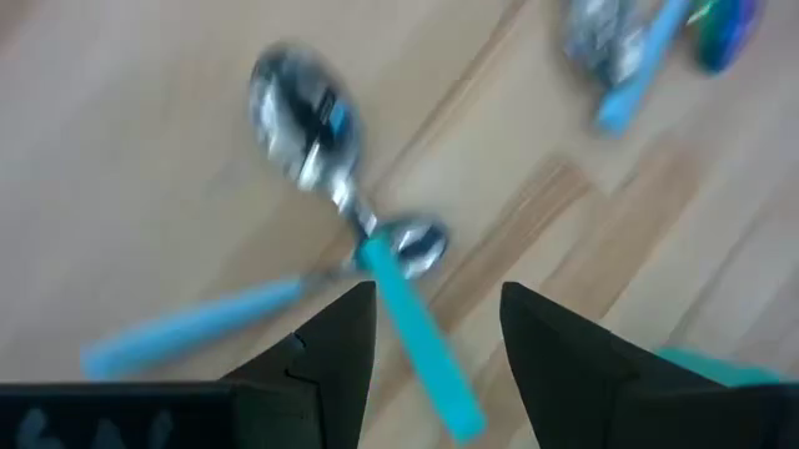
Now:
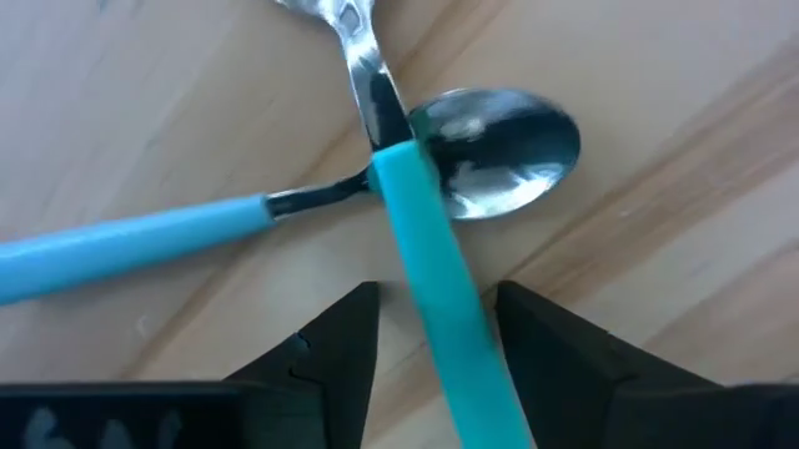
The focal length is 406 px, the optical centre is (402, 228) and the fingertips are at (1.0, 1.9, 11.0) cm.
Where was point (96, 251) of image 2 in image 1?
[188, 326]
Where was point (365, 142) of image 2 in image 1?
[344, 247]
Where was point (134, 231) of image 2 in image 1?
[215, 309]
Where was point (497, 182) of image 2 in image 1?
[418, 258]
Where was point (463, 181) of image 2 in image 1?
[405, 257]
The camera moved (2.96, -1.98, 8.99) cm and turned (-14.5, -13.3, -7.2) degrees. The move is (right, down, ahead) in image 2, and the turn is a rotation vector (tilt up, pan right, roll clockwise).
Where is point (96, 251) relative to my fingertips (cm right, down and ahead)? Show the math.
Match in image 1: (188, 326)
Lens distortion: small
Corrected for the turn = (188, 326) rotated by (14.5, 13.3, 7.2) degrees = (297, 198)
Disparity in x = 297 - 96 = 201 px
Pixels from centre = 297 - 402 = -105 px
Depth = (focal length * move right - pixels from centre * move ahead) / disparity = (406 * 2.96 - (-105) * 8.99) / 201 = (1201.76 - (-943.95)) / 201 = 2145.71 / 201 = 10.7 cm
Right of the camera = (x - centre x) * depth / focal length = (96 - 402) * 10.7 / 406 = -8.1 cm
Down from the camera = (y - centre y) * depth / focal length = (251 - 228) * 10.7 / 406 = 0.6 cm
Offset = (right, down, depth) - fingertips = (-8.1, 0.6, 10.7) - (1.0, 1.9, 11.0) = (-9.1, -1.3, -0.3) cm
Between the fingers? no
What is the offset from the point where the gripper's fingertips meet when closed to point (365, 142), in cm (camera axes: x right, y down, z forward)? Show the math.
Match in image 1: (344, 247)
Lens distortion: small
Corrected for the turn = (344, 247) rotated by (14.5, 13.3, 7.2) degrees = (443, 141)
Disparity in x = 443 - 365 = 78 px
Pixels from centre = 443 - 402 = 41 px
Depth = (focal length * move right - pixels from centre * move ahead) / disparity = (406 * 2.96 - 41 * 8.99) / 78 = (1201.76 - 368.59) / 78 = 833.17 / 78 = 10.7 cm
Right of the camera = (x - centre x) * depth / focal length = (365 - 402) * 10.7 / 406 = -1.0 cm
Down from the camera = (y - centre y) * depth / focal length = (142 - 228) * 10.7 / 406 = -2.3 cm
Offset = (right, down, depth) - fingertips = (-1.0, -2.3, 10.7) - (1.0, 1.9, 11.0) = (-2.0, -4.2, -0.3) cm
Between the fingers? no
